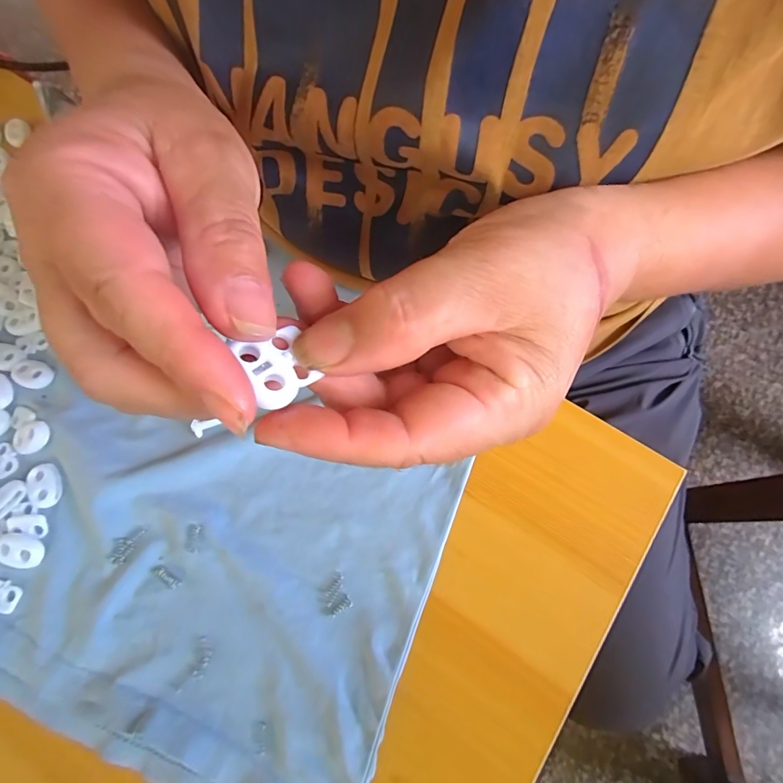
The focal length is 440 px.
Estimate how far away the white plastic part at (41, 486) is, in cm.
21.9
